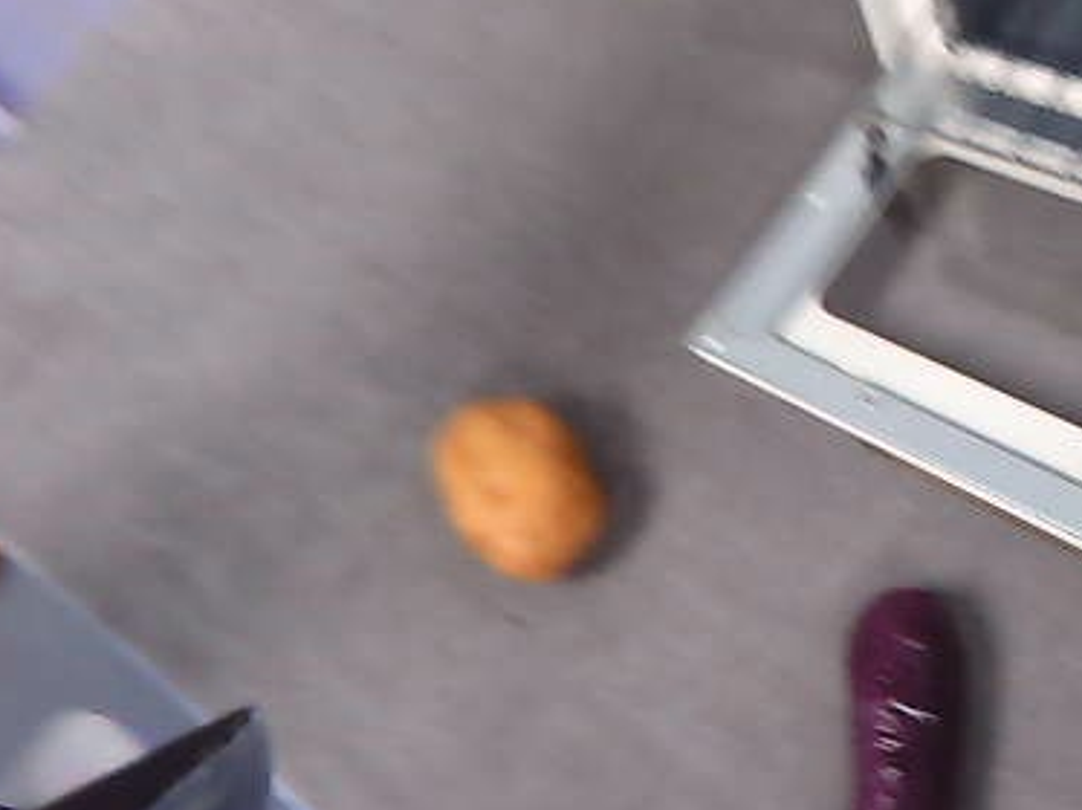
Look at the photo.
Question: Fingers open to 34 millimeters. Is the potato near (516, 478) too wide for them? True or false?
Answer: true

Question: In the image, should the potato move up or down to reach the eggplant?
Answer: down

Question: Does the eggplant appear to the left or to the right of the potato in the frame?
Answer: right

